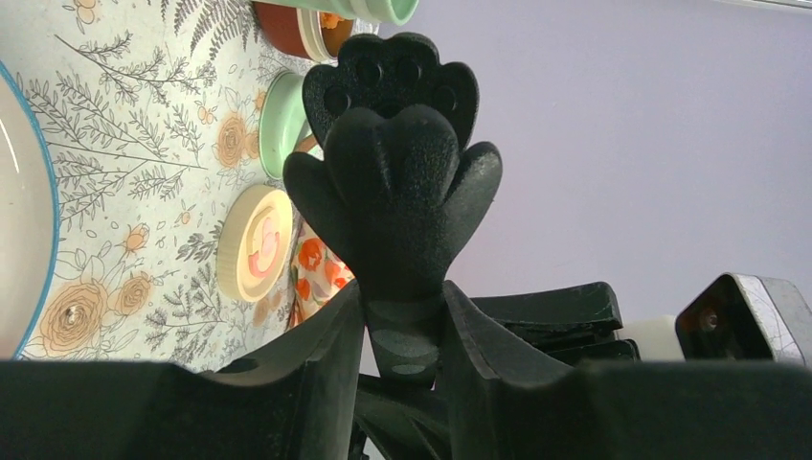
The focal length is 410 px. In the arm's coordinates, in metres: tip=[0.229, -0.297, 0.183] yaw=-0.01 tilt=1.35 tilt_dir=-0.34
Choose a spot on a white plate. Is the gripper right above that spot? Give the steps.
White plate: at (29, 213)
Going straight down, the gripper lands at: (3, 192)
Gap right in the picture ≈ -0.003 m
Gap up in the picture ≈ -0.011 m
Picture right, in the arm's axes = (cos(yaw), sin(yaw)) = (cos(-0.01), sin(-0.01)) = (1.000, -0.010)
Picture up, in the arm's axes = (-sin(yaw), cos(yaw)) = (0.010, 1.000)
Move = gap right × picture right + gap up × picture up = -0.003 × (1.000, -0.010) + (-0.011) × (0.010, 1.000) = (-0.003, -0.011) m
Goal = tip + move = (0.229, -0.297) + (-0.003, -0.011) = (0.226, -0.308) m
Length of the move = √((-0.003)² + (-0.011)²) = 0.011 m
Lined up (within 0.02 m)? 0.011 < 0.02, so yes
